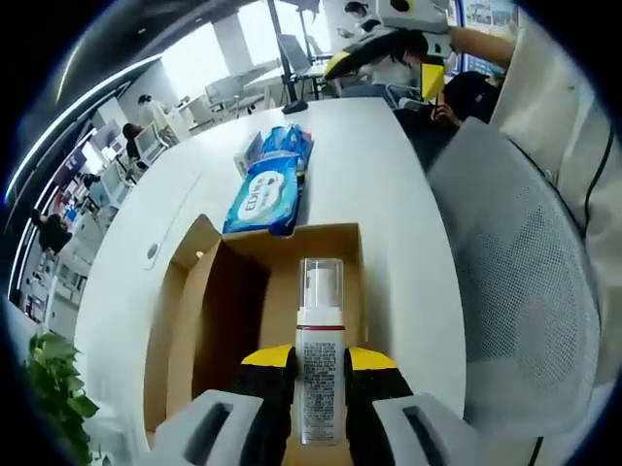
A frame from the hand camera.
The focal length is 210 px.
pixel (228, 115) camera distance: 289.8 centimetres
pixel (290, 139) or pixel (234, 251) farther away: pixel (290, 139)
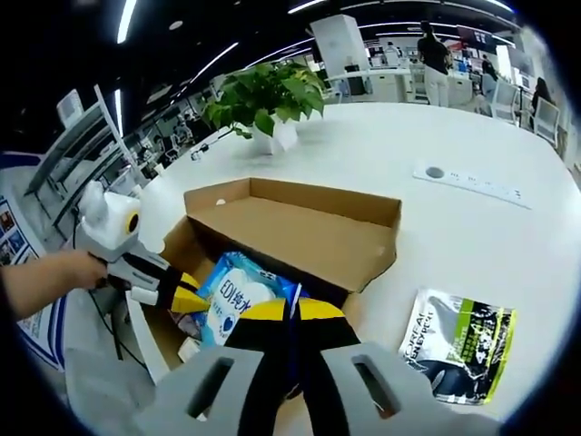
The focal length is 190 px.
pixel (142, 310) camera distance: 16.7 centimetres
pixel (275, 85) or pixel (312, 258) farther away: pixel (275, 85)
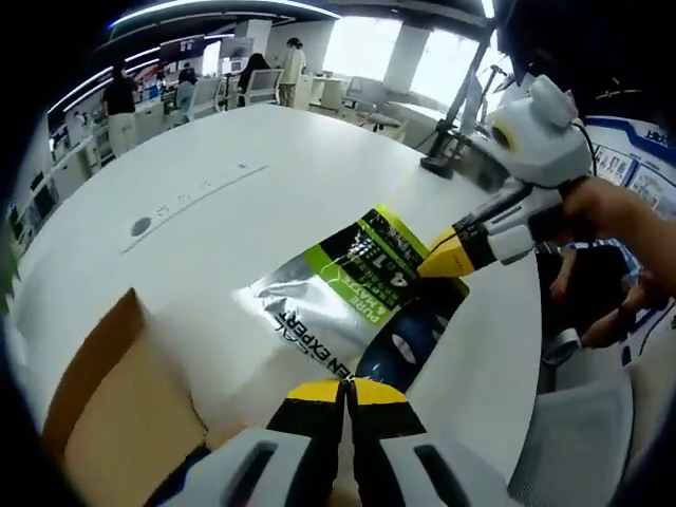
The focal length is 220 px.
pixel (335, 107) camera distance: 331.0 centimetres
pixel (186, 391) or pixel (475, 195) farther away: pixel (475, 195)
